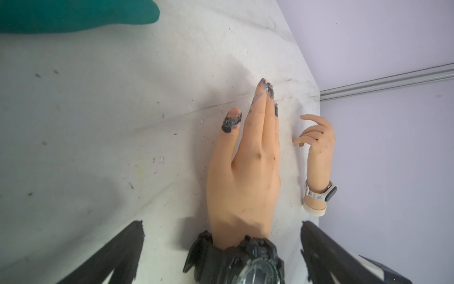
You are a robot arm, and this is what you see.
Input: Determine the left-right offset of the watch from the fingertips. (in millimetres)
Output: right: 16 mm
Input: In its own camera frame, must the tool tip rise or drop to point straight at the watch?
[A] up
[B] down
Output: [B]
